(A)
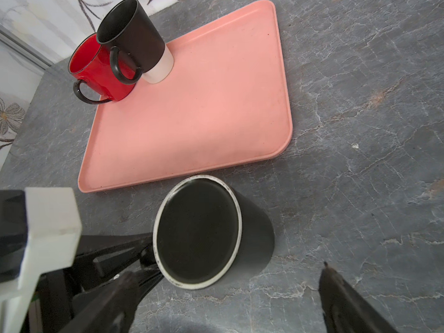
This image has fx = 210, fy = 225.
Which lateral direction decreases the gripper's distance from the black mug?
left

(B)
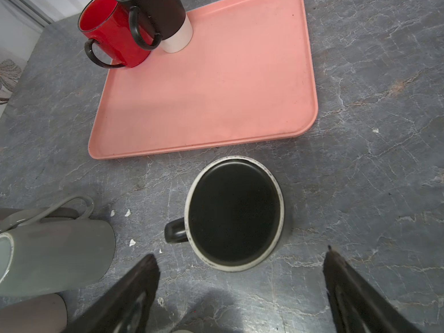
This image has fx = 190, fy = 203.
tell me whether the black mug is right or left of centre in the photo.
left

